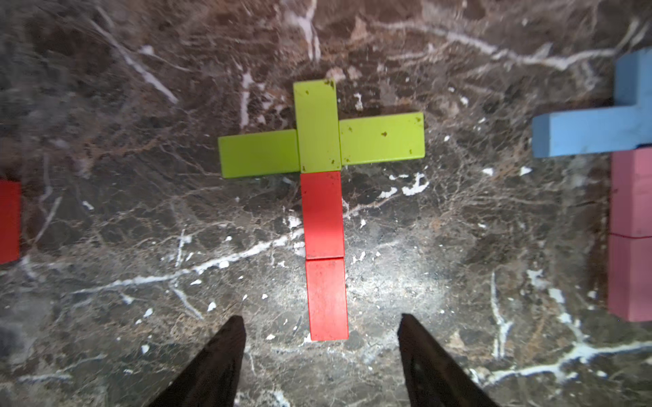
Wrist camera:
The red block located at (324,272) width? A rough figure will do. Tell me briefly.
I'd say 1 inch.
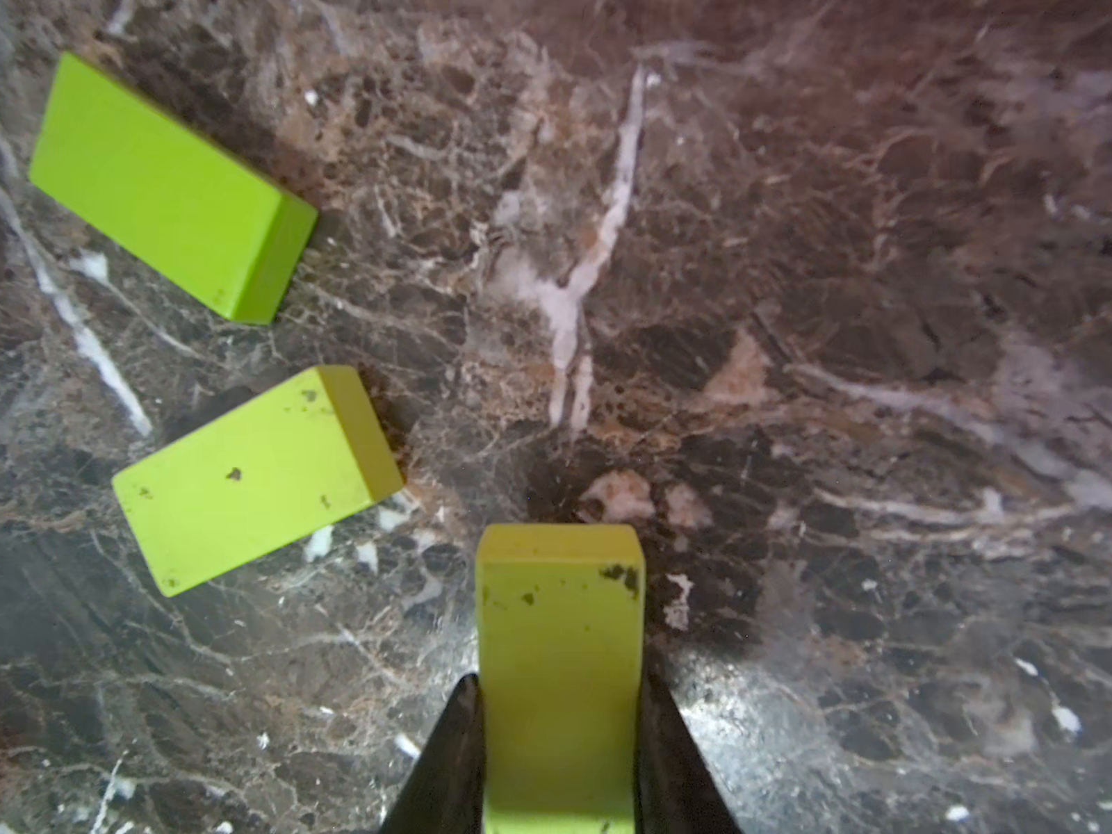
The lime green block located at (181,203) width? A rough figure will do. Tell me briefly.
I'd say 1 inch.
